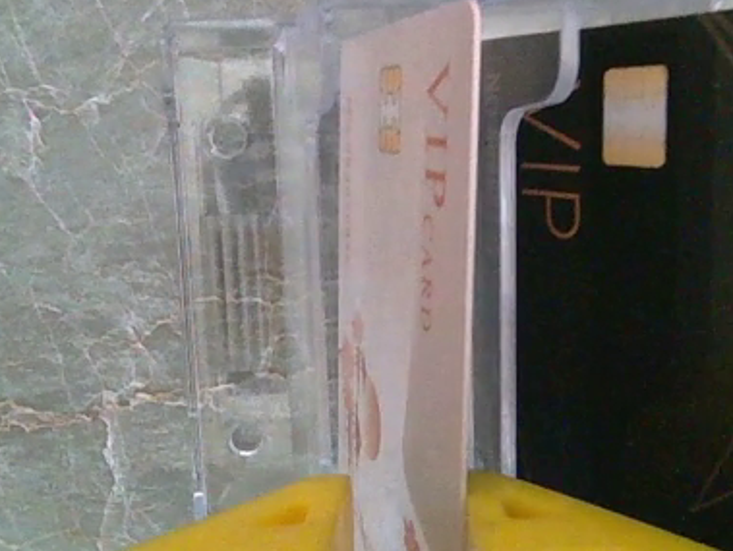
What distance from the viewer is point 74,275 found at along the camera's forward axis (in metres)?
0.152

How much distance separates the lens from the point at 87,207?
0.150 metres

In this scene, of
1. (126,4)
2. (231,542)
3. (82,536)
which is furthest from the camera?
(82,536)

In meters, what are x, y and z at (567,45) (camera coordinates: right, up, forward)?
(0.023, 0.027, 0.085)

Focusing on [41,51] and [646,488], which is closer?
[646,488]

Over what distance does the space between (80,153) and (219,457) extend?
0.223 feet

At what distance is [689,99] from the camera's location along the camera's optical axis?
7.5 centimetres

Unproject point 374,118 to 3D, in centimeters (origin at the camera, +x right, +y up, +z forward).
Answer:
(0.1, 2.1, 10.0)

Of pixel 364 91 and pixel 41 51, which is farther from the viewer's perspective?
pixel 41 51

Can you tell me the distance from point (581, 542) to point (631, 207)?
35 mm

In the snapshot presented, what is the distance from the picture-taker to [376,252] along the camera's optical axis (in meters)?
0.101

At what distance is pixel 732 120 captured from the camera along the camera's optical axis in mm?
72

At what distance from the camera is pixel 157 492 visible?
0.163 metres

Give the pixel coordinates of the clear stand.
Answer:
[227,265]

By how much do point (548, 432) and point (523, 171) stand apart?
0.110 ft

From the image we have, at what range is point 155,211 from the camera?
5.92 inches

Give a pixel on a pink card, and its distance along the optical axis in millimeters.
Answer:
(405, 321), 91 millimeters

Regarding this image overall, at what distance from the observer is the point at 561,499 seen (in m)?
0.081
